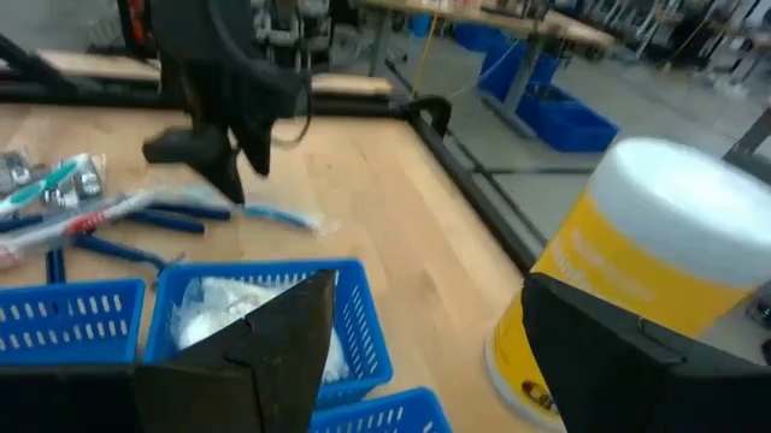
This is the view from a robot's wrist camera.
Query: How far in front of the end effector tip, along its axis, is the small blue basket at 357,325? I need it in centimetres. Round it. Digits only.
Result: 16
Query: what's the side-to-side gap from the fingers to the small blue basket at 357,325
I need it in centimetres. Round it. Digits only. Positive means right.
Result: -4
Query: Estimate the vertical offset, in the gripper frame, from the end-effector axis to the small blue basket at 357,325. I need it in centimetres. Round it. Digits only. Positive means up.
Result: -13
